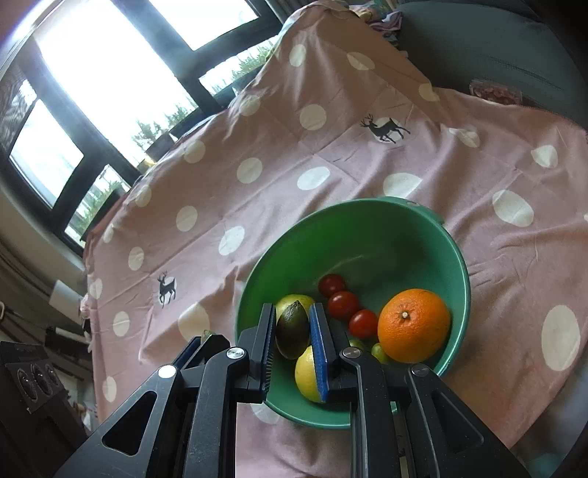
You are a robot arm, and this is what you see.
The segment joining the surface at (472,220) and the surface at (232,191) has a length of 48.5 cm.
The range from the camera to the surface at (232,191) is 51.5 cm.
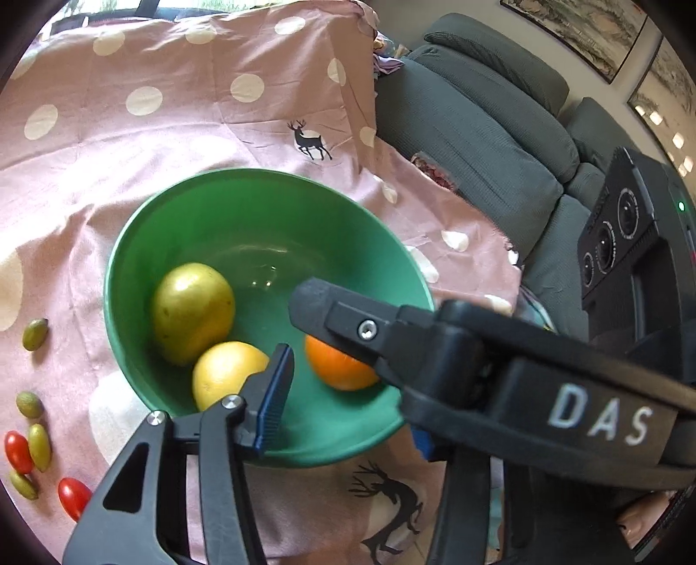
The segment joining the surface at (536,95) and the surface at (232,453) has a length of 106.4 cm.
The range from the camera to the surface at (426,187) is 53.4 cm.
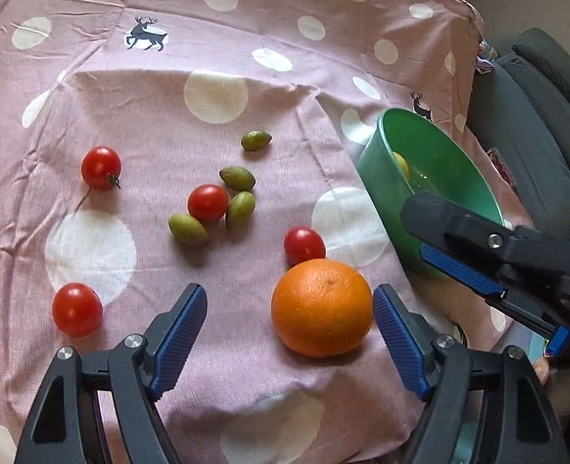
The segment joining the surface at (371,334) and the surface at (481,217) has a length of 12.7 cm.
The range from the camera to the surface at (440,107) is 52.7 cm.
